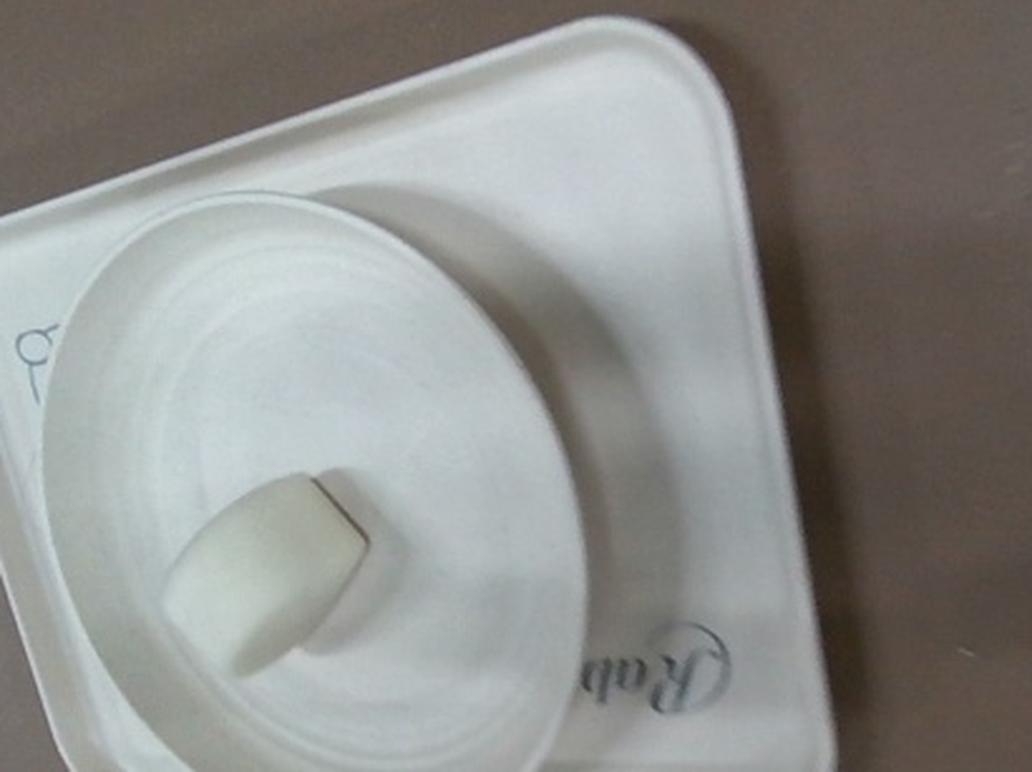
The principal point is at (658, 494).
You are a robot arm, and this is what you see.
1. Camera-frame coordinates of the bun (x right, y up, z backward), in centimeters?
(-12.4, -2.6, -31.1)
